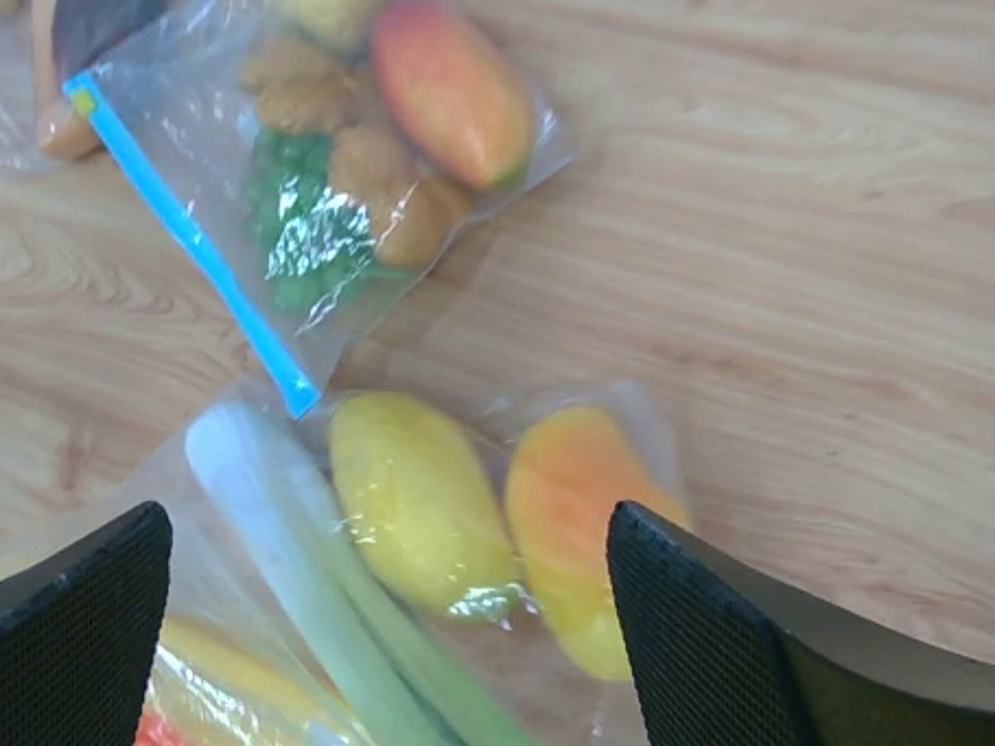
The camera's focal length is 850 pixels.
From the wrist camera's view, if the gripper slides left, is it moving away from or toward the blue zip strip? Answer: Toward
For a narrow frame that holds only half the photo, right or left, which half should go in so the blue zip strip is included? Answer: Left
